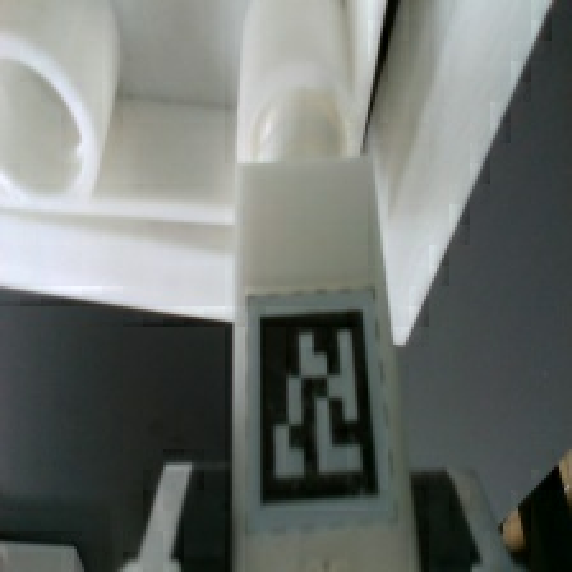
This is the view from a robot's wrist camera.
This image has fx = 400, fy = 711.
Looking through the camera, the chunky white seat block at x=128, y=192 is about 12.4 centimetres away.
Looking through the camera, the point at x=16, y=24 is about 9.3 centimetres away.
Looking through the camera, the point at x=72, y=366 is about 20.6 centimetres away.
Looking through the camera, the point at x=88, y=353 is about 20.1 centimetres away.
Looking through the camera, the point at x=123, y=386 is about 21.6 centimetres away.
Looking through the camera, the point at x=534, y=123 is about 14.3 centimetres away.
